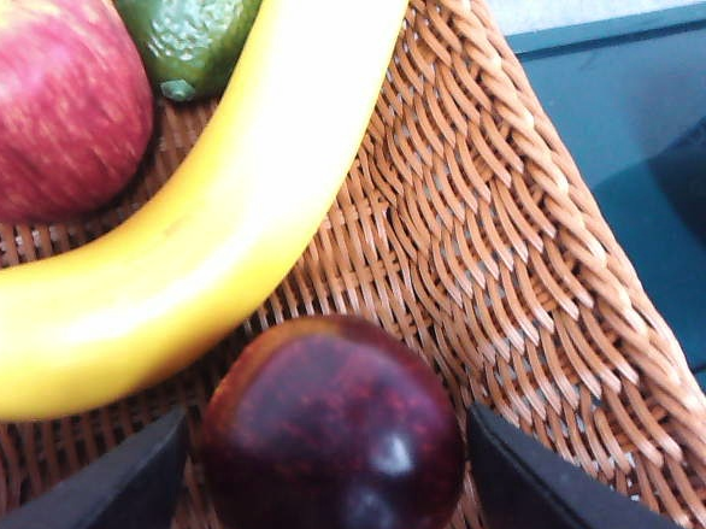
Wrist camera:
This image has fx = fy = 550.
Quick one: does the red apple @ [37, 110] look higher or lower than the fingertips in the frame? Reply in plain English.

The red apple @ [37, 110] is higher in the frame.

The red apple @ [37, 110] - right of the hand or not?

no

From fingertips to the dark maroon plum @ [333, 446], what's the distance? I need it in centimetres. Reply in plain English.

Straight-line range from the fingertips to the dark maroon plum @ [333, 446]: 1.9 centimetres.

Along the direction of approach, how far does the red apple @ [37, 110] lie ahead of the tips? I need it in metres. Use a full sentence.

The approach depth from the fingertips to the red apple @ [37, 110] is about 0.028 metres.

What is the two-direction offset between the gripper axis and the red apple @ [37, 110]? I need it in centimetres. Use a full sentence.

The alignment correction needed for the red apple @ [37, 110] in gripper coordinates is 6.8 centimetres to the left and 6.5 centimetres up.

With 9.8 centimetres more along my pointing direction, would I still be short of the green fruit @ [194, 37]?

no

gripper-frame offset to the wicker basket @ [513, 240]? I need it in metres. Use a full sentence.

In the end effector's own frame, reaching the wicker basket @ [513, 240] takes a move of 0.050 metres to the right, 0.030 metres up and 0.043 metres forward.

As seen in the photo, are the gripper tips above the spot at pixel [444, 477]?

Yes.

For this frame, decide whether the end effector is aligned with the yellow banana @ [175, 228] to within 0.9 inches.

no

